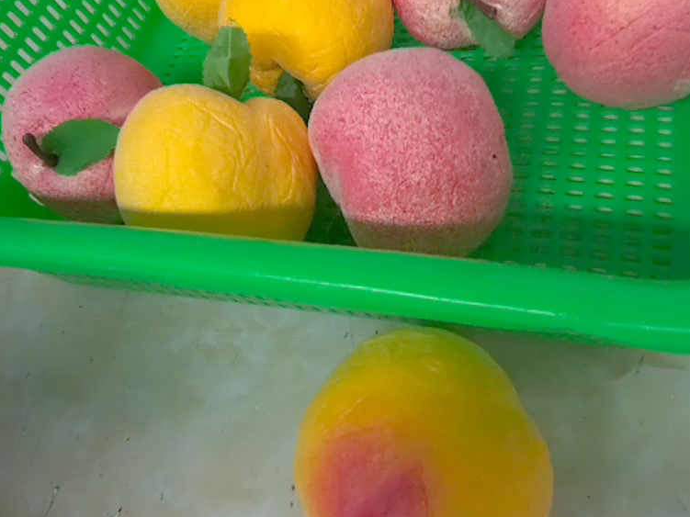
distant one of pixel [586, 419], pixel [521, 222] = Pixel [521, 222].
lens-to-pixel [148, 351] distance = 29.1 cm.
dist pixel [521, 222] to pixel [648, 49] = 8.0 cm.
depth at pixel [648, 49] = 22.0 cm.
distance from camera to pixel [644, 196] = 24.6 cm.
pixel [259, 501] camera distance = 24.1 cm.
